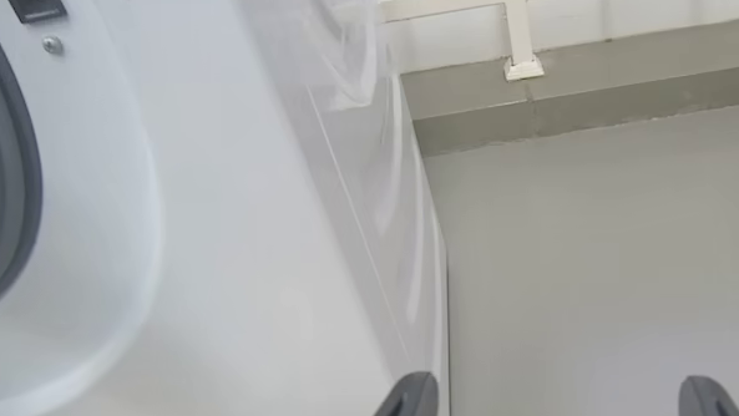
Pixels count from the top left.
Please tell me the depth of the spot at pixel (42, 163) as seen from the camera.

369 millimeters.

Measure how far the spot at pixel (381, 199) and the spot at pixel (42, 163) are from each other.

206 millimeters.

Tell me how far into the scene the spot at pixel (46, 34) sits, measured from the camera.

330 millimeters.

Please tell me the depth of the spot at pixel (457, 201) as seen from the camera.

897 millimeters.

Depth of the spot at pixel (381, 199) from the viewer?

480 millimeters.

